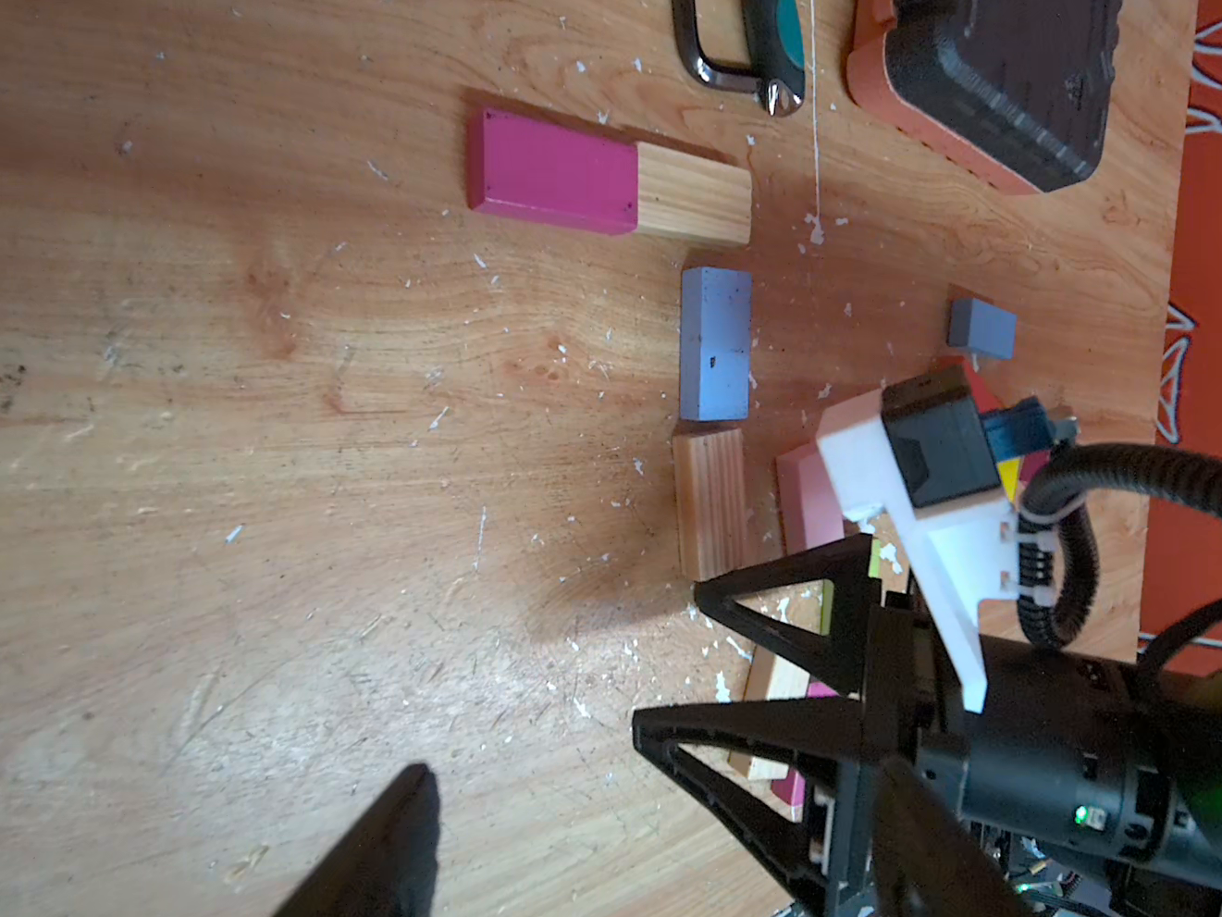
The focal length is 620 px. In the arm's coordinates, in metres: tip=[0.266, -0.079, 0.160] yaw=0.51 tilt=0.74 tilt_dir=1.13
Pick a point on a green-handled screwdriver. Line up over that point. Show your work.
Green-handled screwdriver: pixel (771, 9)
Where the gripper would land: (405, 580)
Offset right in the image ≈ 0.147 m
Offset up in the image ≈ 0.208 m
Image right, in the arm's axes = (cos(yaw), sin(yaw)) = (cos(0.51), sin(0.51)) = (0.873, 0.488)
Image up, in the arm's axes = (-sin(yaw), cos(yaw)) = (-0.488, 0.873)
Move = offset right · image right + offset up · image up = 0.147 · (0.873, 0.488) + 0.208 · (-0.488, 0.873) = (0.027, 0.253) m
Target = tip + move = (0.266, -0.079) + (0.027, 0.253) = (0.293, 0.174) m
Distance to move = √(0.027² + 0.253²) = 0.254 m
Lined up already (within 0.02 m)? 0.254 ≥ 0.02, so no
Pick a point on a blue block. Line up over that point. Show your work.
Blue block: pixel (716, 291)
Where the gripper would land: (405, 580)
Offset right in the image ≈ 0.125 m
Offset up in the image ≈ 0.098 m
Image right, in the arm's axes = (cos(yaw), sin(yaw)) = (cos(0.51), sin(0.51)) = (0.873, 0.488)
Image up, in the arm's axes = (-sin(yaw), cos(yaw)) = (-0.488, 0.873)
Move = offset right · image right + offset up · image up = 0.125 · (0.873, 0.488) + 0.098 · (-0.488, 0.873) = (0.061, 0.147) m
Target = tip + move = (0.266, -0.079) + (0.061, 0.147) = (0.327, 0.068) m
Distance to move = √(0.061² + 0.147²) = 0.159 m
Lined up already (within 0.02 m)? 0.159 ≥ 0.02, so no
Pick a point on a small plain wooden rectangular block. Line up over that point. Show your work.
Small plain wooden rectangular block: pixel (710, 452)
Where the gripper would land: (405, 580)
Offset right in the image ≈ 0.126 m
Offset up in the image ≈ 0.034 m
Image right, in the arm's axes = (cos(yaw), sin(yaw)) = (cos(0.51), sin(0.51)) = (0.873, 0.488)
Image up, in the arm's axes = (-sin(yaw), cos(yaw)) = (-0.488, 0.873)
Move = offset right · image right + offset up · image up = 0.126 · (0.873, 0.488) + 0.034 · (-0.488, 0.873) = (0.093, 0.091) m
Target = tip + move = (0.266, -0.079) + (0.093, 0.091) = (0.359, 0.012) m
Distance to move = √(0.093² + 0.091²) = 0.130 m
Lined up already (within 0.02 m)? 0.130 ≥ 0.02, so no
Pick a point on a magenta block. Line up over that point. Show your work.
Magenta block: pixel (549, 175)
Where the gripper would land: (405, 580)
Offset right in the image ≈ 0.047 m
Offset up in the image ≈ 0.127 m
Image right, in the arm's axes = (cos(yaw), sin(yaw)) = (cos(0.51), sin(0.51)) = (0.873, 0.488)
Image up, in the arm's axes = (-sin(yaw), cos(yaw)) = (-0.488, 0.873)
Move = offset right · image right + offset up · image up = 0.047 · (0.873, 0.488) + 0.127 · (-0.488, 0.873) = (-0.021, 0.134) m
Target = tip + move = (0.266, -0.079) + (-0.021, 0.134) = (0.245, 0.055) m
Distance to move = √((-0.021)² + 0.134²) = 0.136 m
Lined up already (within 0.02 m)? 0.136 ≥ 0.02, so no
